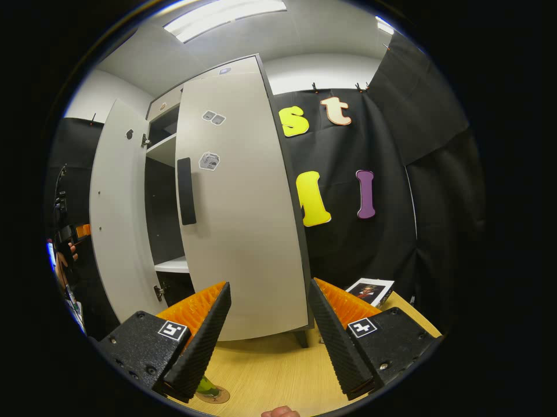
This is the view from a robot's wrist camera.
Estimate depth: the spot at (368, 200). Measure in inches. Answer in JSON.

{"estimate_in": 31.0}

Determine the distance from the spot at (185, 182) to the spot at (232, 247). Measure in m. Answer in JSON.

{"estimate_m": 0.154}

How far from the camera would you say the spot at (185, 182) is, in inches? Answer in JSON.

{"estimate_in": 10.7}

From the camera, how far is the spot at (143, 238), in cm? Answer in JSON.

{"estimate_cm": 46.6}

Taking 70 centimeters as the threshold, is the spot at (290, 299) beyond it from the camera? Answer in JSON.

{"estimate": false}

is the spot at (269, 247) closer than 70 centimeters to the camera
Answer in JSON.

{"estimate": true}

